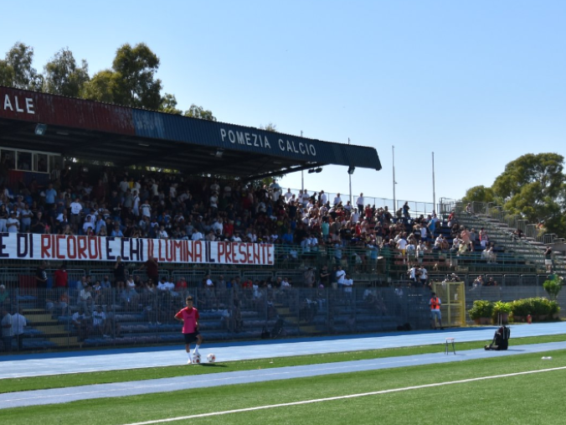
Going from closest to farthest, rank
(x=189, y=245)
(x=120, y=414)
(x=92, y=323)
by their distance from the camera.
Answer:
(x=120, y=414) → (x=92, y=323) → (x=189, y=245)

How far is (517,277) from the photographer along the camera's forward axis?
165 ft

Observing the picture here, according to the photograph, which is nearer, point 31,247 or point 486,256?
point 31,247

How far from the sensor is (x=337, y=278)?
39.7 m

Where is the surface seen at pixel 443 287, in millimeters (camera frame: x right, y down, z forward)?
(7260, 3382, 40764)

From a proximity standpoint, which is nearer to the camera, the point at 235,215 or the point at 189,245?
the point at 189,245

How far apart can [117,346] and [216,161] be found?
15.3m

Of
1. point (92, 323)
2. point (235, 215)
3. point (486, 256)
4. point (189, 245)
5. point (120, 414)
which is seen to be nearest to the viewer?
point (120, 414)

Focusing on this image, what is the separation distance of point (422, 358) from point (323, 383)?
7236 mm

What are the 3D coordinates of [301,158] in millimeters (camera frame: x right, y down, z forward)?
(787, -2363, 39486)

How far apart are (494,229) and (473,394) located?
46172 mm

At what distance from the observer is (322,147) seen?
40.7 metres

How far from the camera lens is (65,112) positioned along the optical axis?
31709 millimetres

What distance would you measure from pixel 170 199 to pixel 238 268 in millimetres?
4419

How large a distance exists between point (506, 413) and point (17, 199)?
953 inches

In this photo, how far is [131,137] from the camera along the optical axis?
34803 millimetres

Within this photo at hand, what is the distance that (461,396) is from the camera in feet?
43.0

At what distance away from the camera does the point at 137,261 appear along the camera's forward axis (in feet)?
107

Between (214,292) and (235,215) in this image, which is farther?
(235,215)

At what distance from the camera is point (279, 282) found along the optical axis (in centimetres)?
3649

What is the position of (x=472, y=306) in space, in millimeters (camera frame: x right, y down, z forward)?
(9059, 4488, 43040)

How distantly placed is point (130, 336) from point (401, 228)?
76.0 ft

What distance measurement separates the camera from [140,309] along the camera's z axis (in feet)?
95.0
